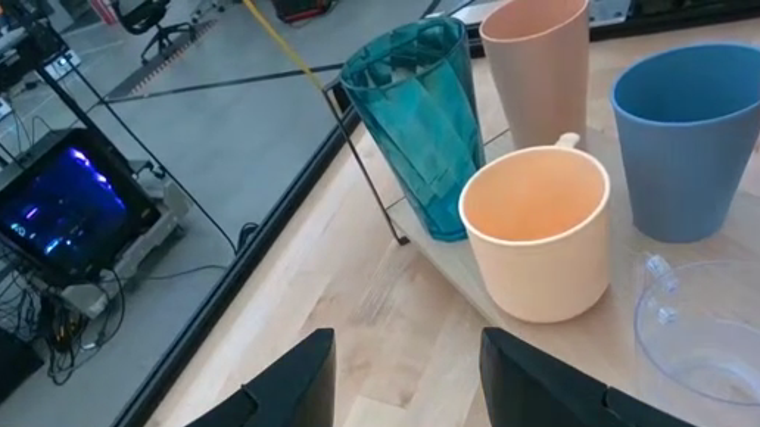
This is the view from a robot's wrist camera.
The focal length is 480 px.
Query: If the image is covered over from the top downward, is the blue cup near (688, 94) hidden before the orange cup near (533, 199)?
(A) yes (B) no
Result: (A)
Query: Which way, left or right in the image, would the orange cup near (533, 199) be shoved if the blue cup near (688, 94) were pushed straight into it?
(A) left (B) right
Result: (A)
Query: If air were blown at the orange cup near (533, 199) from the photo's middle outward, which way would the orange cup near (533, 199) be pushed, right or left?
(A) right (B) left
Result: (A)
